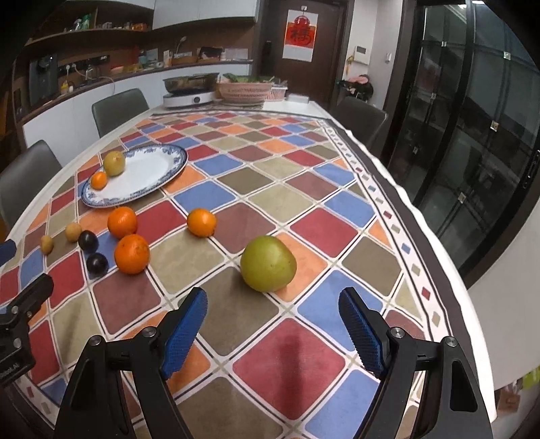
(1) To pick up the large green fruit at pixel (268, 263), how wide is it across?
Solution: 4.7 cm, roughly.
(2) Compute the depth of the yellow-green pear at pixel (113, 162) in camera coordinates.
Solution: I'd estimate 27.7 cm.
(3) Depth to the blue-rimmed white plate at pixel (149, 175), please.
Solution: Its depth is about 30.3 cm.
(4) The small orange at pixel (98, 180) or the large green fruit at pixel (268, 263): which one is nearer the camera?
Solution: The large green fruit sits closer.
